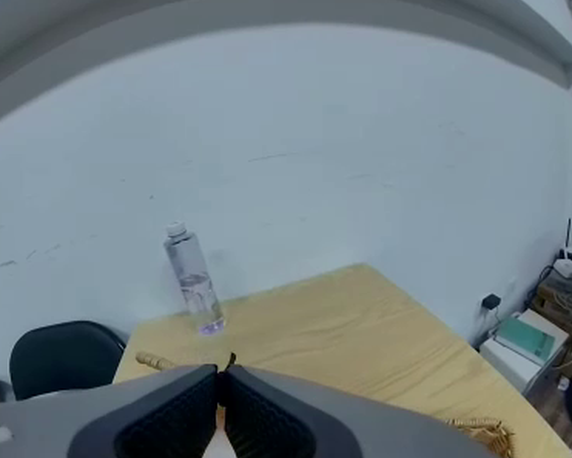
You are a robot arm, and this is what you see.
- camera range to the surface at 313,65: 466 millimetres.
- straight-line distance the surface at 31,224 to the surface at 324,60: 761 millimetres.
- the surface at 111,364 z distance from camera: 384 millimetres.
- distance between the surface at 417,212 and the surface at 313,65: 443 millimetres.
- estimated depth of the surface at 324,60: 471 millimetres.
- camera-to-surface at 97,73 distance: 331 millimetres.
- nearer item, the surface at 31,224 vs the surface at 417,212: The surface at 31,224.
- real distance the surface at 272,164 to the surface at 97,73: 415 millimetres.
